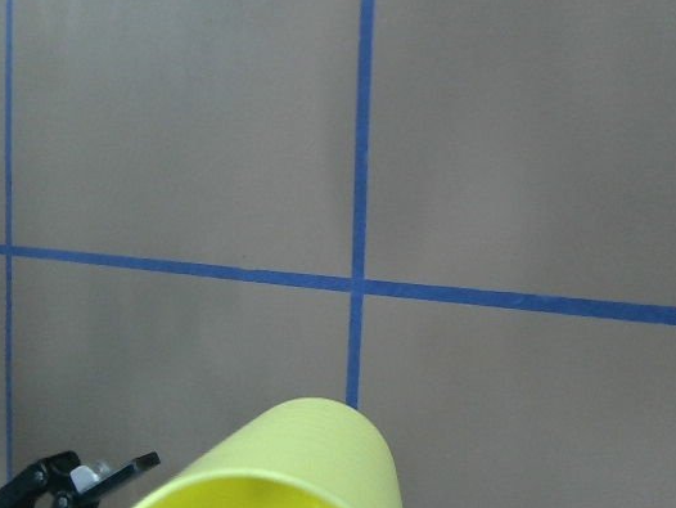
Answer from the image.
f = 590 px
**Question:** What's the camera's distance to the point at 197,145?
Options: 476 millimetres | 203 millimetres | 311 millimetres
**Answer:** 476 millimetres

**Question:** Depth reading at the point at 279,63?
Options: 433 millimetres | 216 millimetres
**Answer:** 433 millimetres

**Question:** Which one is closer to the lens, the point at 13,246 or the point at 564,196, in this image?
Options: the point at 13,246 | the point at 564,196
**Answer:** the point at 564,196

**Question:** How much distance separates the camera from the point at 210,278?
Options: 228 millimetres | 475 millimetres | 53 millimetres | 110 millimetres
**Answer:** 475 millimetres

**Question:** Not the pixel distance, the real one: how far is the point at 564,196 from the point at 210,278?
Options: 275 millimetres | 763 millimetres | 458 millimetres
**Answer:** 275 millimetres

